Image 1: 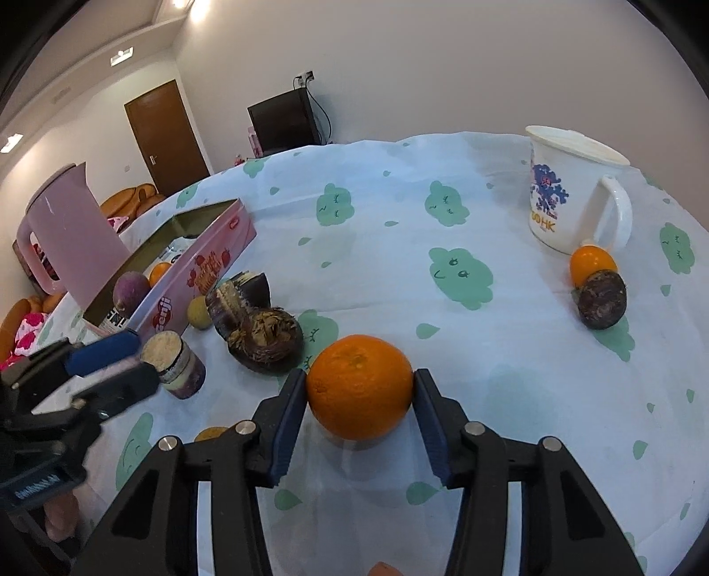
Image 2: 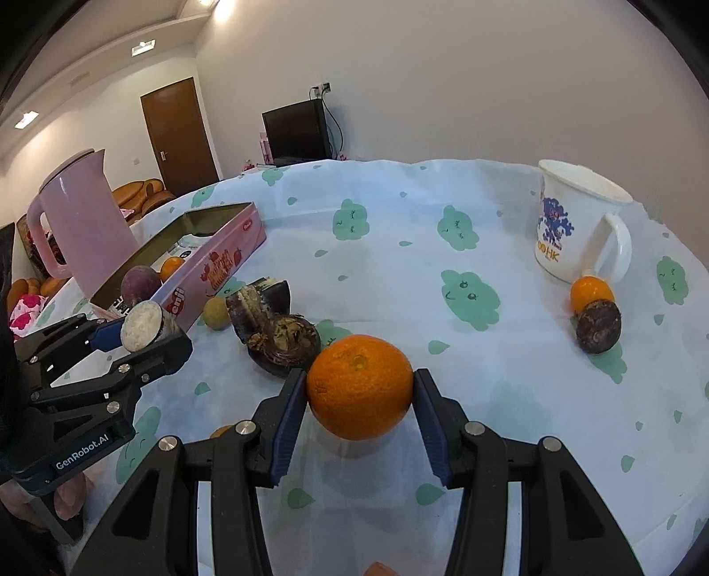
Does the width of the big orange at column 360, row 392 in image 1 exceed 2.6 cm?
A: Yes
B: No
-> A
